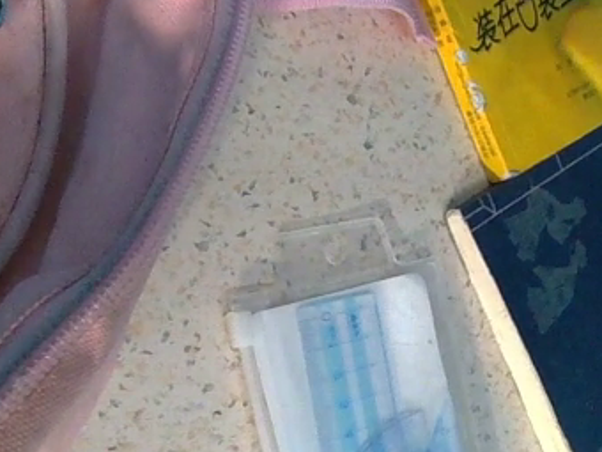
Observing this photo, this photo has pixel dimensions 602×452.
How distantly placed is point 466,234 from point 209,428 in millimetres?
125

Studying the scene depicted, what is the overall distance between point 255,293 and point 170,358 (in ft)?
0.116

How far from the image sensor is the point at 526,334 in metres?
0.269

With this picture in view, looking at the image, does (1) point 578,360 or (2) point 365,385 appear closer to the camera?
(2) point 365,385

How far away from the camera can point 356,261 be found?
0.798 ft

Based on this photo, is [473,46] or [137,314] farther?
[473,46]

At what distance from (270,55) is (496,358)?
0.146 meters

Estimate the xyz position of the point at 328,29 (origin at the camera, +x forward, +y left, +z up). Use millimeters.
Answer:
(254, -10, 69)

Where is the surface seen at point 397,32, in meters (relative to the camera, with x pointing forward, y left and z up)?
(0.272, -0.037, 0.073)

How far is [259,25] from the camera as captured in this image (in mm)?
238

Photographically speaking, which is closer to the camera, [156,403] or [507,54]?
[156,403]

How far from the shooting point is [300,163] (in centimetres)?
23.7

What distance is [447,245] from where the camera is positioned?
0.881ft

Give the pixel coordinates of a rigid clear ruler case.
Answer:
(362, 440)

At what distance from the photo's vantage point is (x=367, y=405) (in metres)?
0.233

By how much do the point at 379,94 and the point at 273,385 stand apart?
11.6 centimetres

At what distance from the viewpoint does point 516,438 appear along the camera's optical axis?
0.893 feet

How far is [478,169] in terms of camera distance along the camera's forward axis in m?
0.285
